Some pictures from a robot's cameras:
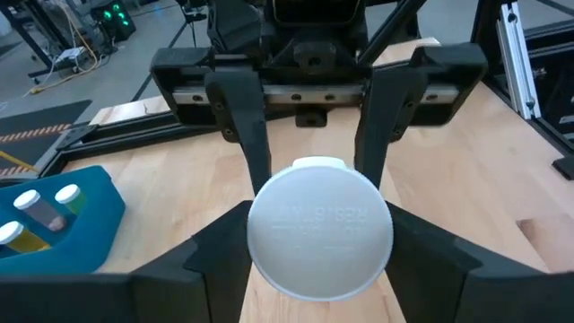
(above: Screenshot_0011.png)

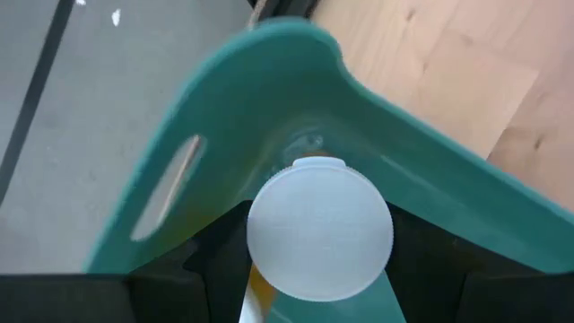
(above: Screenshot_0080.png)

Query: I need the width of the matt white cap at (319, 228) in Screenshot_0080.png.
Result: 43 mm.
